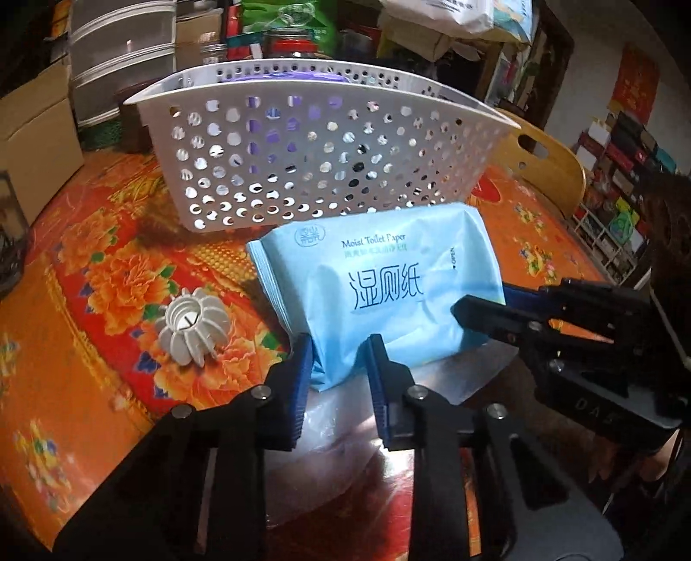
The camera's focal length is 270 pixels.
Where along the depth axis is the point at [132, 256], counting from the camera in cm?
17.5
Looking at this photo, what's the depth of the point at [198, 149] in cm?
13.2
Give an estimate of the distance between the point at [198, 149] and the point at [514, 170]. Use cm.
80.7
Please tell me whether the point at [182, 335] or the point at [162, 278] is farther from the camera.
point at [162, 278]
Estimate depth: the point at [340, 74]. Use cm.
27.1
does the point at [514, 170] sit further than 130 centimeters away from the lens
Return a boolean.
false
